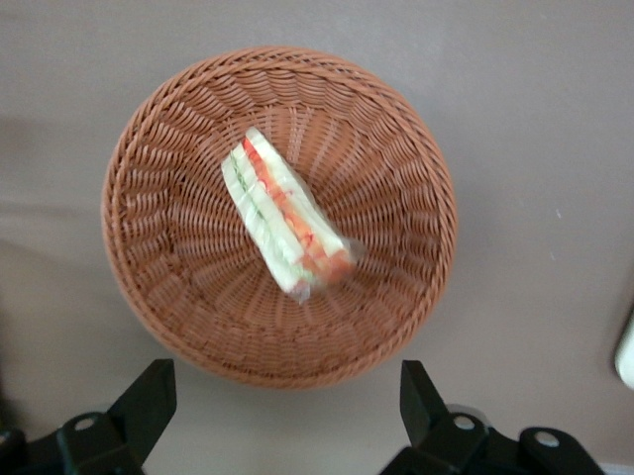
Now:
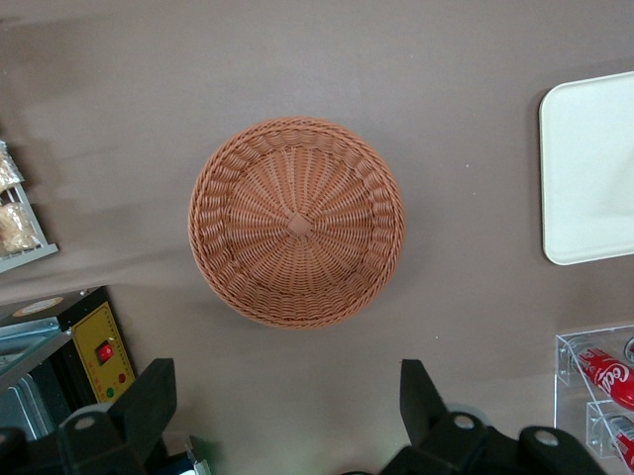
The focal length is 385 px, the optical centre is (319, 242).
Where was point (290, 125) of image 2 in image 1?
[317, 67]
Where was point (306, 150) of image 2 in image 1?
[329, 119]
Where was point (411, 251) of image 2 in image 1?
[435, 311]
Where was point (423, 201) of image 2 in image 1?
[478, 247]
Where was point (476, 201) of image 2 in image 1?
[553, 268]
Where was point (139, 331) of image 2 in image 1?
[8, 311]
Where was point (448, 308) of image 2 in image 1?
[458, 398]
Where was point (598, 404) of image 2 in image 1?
out of view
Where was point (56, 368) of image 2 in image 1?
out of view
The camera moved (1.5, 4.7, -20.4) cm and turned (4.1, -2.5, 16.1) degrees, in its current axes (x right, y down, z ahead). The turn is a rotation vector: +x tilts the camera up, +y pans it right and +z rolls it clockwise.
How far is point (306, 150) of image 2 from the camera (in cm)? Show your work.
In image 1: (329, 119)
Lens distortion: small
Without the rotation = (329, 119) rotated by (-4.1, 2.5, -16.1) degrees = (315, 148)
Shift in x = 315 - 306 = 9 px, too small to triangulate
Depth ≈ 54.0 cm
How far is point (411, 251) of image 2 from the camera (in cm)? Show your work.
In image 1: (435, 311)
Lens distortion: small
Without the rotation = (435, 311) rotated by (-4.1, 2.5, -16.1) degrees = (474, 302)
Shift in x = 474 - 411 = 63 px
Pixels from centre = 474 - 319 = 155 px
Depth = (focal length × move right - pixels from centre × move ahead) / shift = (385 × 1.5 - 155 × (-20.4)) / 63 = (577.5 - (-3162)) / 63 = 3739.5 / 63 = 59.4 cm
